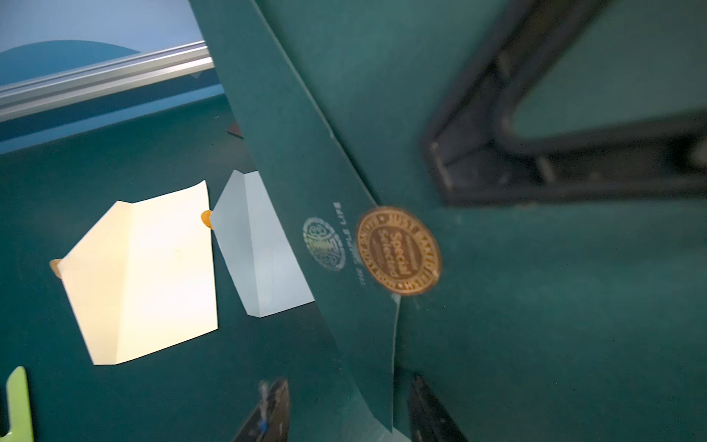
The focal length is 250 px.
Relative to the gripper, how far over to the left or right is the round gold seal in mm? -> right 14
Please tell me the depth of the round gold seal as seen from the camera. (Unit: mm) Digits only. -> 68
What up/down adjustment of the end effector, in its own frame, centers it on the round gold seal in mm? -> up 55
